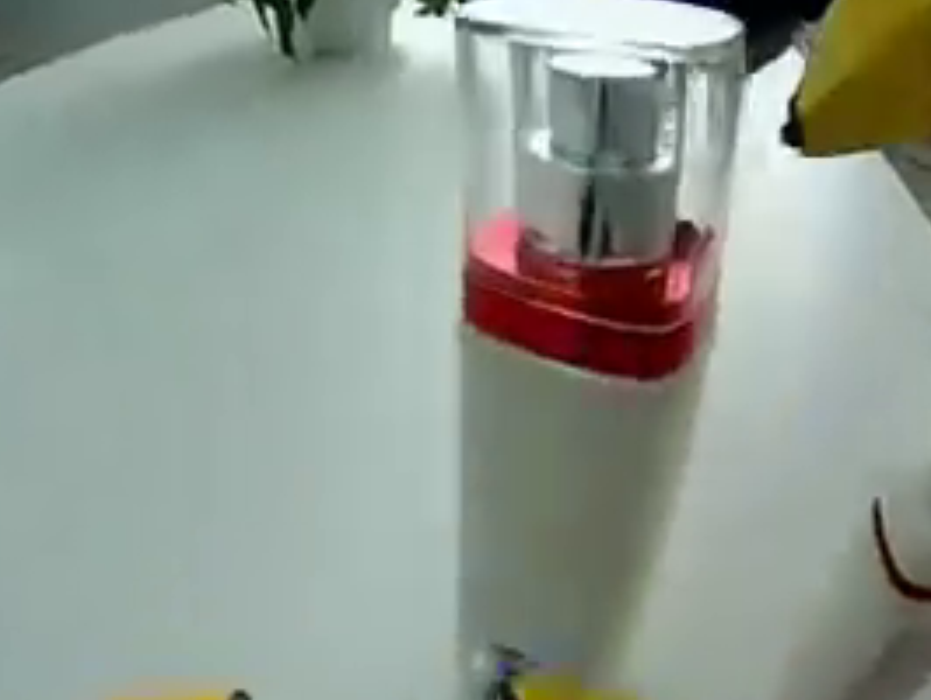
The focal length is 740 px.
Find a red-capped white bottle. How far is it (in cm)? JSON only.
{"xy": [603, 92], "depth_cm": 9.0}
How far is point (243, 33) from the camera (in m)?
1.13
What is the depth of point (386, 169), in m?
0.51
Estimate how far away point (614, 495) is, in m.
0.12
